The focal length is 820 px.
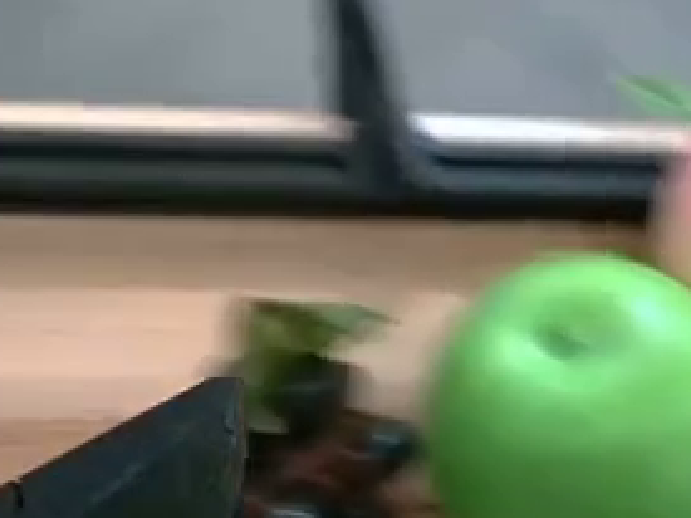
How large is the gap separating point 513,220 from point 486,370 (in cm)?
9.7

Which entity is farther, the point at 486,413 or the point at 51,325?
the point at 51,325

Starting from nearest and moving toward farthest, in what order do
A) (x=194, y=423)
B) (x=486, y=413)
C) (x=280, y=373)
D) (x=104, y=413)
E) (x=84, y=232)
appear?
1. (x=194, y=423)
2. (x=486, y=413)
3. (x=280, y=373)
4. (x=104, y=413)
5. (x=84, y=232)

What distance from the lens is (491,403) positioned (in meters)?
0.17

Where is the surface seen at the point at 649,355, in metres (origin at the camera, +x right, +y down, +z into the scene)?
(0.064, 0.020, 0.164)

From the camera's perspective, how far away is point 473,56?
56.24 inches

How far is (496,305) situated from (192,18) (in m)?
1.38

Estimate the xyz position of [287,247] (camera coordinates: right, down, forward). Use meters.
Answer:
(-0.017, -0.003, 0.253)

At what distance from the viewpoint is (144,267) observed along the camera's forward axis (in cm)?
25.2

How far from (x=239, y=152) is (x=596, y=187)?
112mm

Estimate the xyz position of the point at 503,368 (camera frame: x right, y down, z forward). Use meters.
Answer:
(0.034, 0.023, 0.170)

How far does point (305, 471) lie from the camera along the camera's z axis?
189 mm

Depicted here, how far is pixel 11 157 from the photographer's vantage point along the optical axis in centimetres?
26.6

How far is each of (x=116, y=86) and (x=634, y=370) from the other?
4.348 ft

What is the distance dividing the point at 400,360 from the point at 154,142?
0.332 ft

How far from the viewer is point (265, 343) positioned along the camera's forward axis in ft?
0.65

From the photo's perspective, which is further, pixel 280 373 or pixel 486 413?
pixel 280 373

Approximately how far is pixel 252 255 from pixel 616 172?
0.12 m

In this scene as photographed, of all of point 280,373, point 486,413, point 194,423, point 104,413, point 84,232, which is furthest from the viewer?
point 84,232

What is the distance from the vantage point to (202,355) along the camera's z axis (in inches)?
9.37

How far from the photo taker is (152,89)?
4.529ft

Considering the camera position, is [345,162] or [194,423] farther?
[345,162]

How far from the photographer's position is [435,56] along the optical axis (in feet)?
4.68
